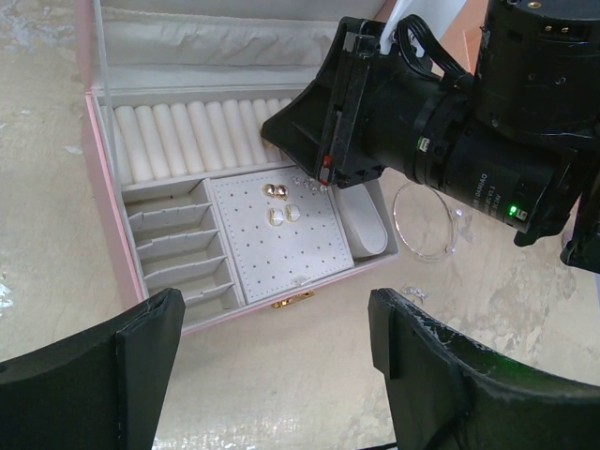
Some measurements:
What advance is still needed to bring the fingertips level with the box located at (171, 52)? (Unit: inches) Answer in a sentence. The forward distance from the fingertips along the gripper's pointing direction to the box located at (171, 52) is 7.5 inches.
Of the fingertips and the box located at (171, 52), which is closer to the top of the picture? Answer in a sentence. The box located at (171, 52) is nearer the top of the picture than the fingertips.
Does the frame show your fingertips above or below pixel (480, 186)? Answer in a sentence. In the frame, the fingertips are below pixel (480, 186).
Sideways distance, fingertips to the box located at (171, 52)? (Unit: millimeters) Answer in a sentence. Measured left/right from the fingertips, the box located at (171, 52) sits 81 millimeters to the left.
